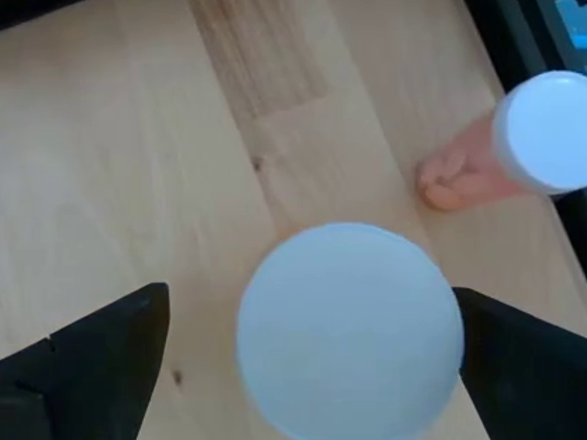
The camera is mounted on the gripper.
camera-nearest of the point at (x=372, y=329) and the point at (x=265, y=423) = point at (x=372, y=329)
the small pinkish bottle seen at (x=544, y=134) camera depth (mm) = 99
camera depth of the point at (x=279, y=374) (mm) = 85
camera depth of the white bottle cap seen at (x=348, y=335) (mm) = 87
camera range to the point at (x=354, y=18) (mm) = 166
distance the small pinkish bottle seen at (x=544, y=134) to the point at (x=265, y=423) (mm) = 117
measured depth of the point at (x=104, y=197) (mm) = 151
